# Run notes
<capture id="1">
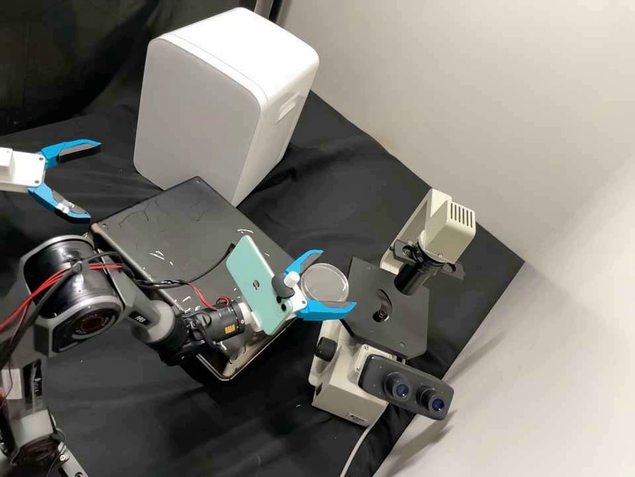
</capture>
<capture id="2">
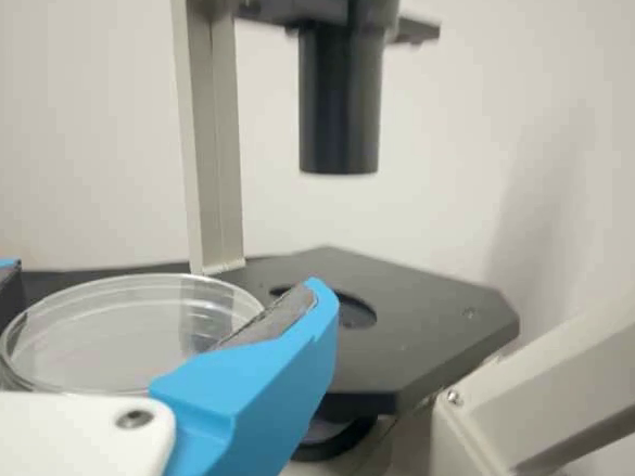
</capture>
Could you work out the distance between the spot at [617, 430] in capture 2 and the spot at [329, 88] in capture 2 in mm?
199
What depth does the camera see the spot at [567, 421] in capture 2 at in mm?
190
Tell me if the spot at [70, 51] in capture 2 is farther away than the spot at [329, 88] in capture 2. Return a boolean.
True
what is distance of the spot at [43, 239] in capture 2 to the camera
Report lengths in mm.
807
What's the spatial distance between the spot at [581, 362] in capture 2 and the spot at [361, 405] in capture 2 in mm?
91
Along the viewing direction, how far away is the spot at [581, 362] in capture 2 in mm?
187
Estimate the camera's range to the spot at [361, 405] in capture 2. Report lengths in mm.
212
